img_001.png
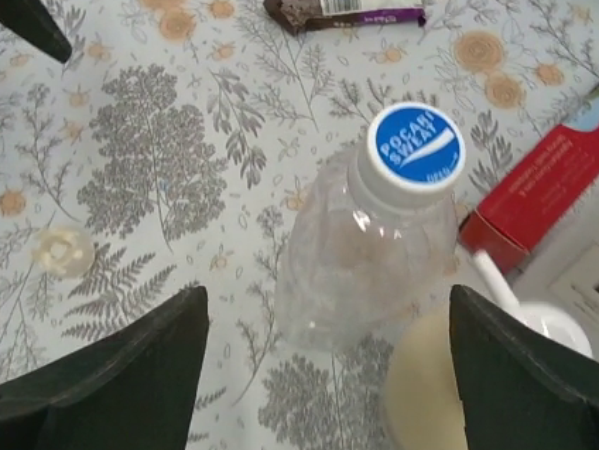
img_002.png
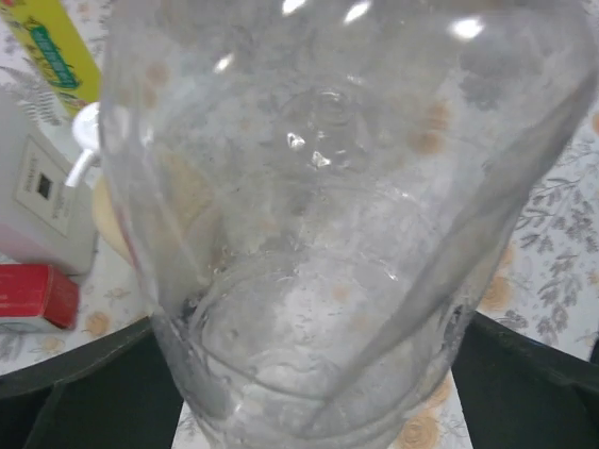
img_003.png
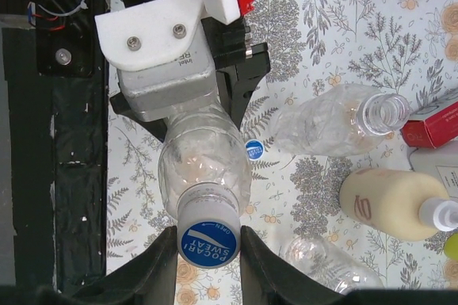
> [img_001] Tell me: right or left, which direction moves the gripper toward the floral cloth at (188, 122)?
left
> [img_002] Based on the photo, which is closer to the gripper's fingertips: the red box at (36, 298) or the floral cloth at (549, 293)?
red box
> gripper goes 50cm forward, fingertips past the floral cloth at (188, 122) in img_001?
Yes.
